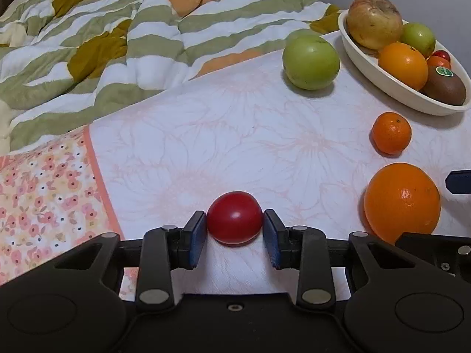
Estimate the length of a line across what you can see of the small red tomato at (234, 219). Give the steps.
True size ≈ 3.2 cm
Opposite edges: (234, 191), (234, 246)
Apparent size = 246 − 191 = 55 px
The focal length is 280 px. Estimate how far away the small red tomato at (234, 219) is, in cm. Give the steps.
Depth = focal length × true size / apparent size = 280 × 3.2 / 55 = 16.3 cm
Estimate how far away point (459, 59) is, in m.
0.590
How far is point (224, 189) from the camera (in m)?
0.187
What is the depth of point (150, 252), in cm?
8.7
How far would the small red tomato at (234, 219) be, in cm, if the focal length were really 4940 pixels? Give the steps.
Depth = focal length × true size / apparent size = 4940 × 3.2 / 55 = 287.4 cm
